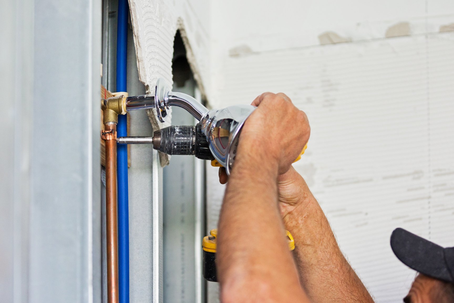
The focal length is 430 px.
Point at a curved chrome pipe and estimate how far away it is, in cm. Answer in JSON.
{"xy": [167, 102], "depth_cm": 61.4}
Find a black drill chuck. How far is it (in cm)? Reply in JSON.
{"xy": [182, 141], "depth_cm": 58.8}
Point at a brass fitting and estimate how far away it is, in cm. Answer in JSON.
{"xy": [113, 108], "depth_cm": 61.7}
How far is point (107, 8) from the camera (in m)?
0.715
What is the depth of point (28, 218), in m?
0.516
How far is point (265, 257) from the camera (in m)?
0.444
